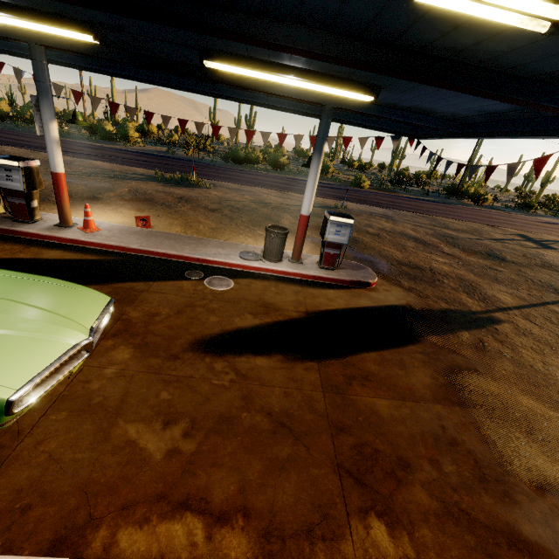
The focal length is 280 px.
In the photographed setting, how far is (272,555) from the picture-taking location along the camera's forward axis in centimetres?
243

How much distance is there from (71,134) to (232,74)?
29954 mm

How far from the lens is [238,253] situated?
785 centimetres

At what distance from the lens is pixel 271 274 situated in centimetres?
748

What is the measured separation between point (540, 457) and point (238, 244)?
7607mm

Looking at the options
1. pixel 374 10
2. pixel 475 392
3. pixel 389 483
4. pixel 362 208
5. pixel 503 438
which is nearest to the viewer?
pixel 374 10

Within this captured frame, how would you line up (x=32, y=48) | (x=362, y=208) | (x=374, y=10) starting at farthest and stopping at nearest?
(x=362, y=208) → (x=32, y=48) → (x=374, y=10)

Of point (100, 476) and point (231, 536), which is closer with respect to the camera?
point (231, 536)

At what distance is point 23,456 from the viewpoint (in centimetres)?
277

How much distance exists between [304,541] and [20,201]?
9079mm

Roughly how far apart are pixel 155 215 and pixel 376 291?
795cm

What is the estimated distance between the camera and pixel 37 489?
8.39 feet

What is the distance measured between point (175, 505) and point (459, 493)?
10.2 feet

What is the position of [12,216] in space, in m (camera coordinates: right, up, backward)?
(-7.12, 1.69, -7.45)

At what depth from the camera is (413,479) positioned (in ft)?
10.6

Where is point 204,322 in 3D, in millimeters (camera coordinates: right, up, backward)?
(-1377, -797, -5152)

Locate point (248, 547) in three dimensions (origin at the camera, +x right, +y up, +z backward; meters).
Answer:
(-0.27, -2.35, -2.45)

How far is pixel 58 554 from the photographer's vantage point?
2.22 m

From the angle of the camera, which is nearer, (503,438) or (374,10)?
(374,10)

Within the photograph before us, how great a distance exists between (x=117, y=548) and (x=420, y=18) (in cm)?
508

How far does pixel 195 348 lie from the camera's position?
177 inches

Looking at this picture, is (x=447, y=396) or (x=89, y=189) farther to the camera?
(x=89, y=189)

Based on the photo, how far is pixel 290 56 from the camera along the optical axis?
4.05 m
